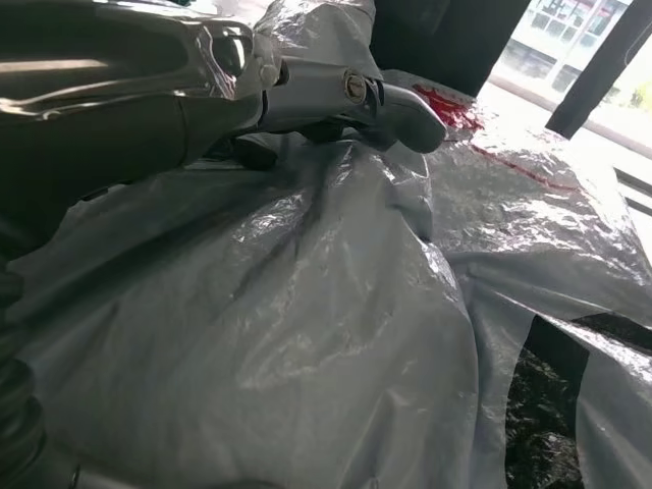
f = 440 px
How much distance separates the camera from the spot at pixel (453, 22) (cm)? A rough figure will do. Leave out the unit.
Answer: 31
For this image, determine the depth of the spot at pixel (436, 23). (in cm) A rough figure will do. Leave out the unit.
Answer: 31
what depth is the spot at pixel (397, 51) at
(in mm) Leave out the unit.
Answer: 330
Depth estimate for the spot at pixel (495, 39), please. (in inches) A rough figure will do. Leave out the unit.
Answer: 12
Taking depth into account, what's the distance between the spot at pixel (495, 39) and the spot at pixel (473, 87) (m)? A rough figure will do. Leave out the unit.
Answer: 0.04
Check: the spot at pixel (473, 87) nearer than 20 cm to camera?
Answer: no
